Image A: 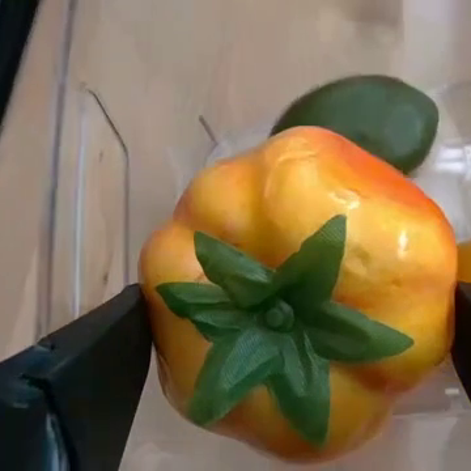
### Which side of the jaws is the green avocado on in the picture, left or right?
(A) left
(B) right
B

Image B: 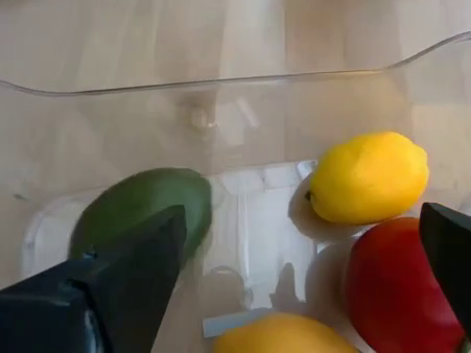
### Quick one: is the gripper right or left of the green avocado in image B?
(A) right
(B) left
A

